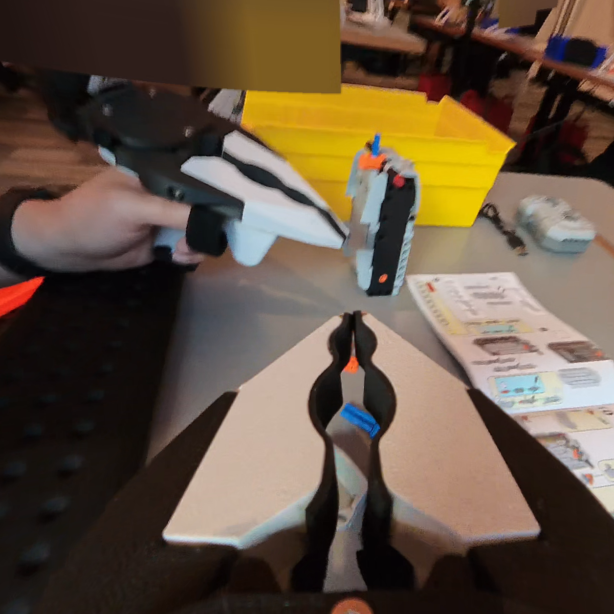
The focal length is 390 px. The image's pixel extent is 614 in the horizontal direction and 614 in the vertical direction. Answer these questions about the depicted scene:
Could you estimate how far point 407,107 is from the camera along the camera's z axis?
59.1cm

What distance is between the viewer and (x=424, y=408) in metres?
0.09

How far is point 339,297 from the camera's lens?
363 mm

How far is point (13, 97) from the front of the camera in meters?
3.19

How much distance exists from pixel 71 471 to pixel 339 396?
0.537 ft

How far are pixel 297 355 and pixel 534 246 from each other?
46.5 centimetres

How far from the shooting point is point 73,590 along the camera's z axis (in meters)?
0.06

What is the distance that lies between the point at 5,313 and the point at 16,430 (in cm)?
118.7

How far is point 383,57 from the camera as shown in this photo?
160.8 cm

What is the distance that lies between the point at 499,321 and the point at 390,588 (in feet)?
0.80

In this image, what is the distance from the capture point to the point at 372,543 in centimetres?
18.9

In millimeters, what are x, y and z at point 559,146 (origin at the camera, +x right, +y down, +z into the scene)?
(1797, -1111, 2679)

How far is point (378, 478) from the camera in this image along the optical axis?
0.07 metres

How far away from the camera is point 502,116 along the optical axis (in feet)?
11.39

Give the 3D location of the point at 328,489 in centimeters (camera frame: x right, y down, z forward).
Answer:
(0.4, 3.4, 6.9)

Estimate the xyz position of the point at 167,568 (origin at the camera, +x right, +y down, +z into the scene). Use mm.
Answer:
(-21, 40, 59)

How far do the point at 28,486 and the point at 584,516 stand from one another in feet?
0.75
